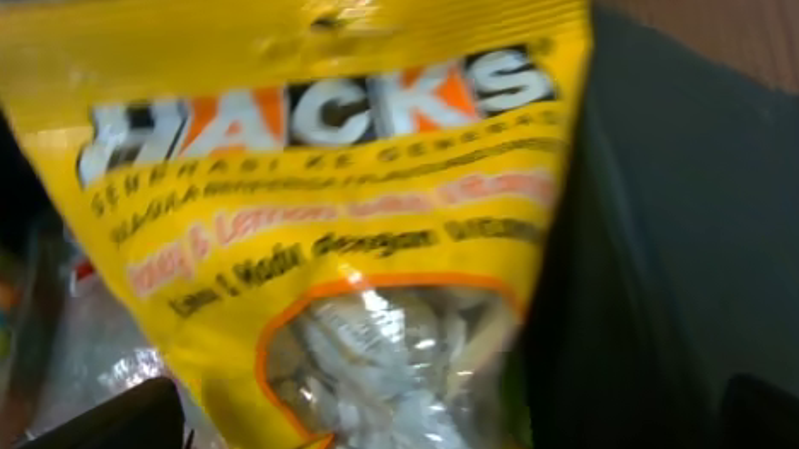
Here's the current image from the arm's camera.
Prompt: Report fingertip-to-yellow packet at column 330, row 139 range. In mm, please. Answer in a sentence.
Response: I'd put it at 54 millimetres.

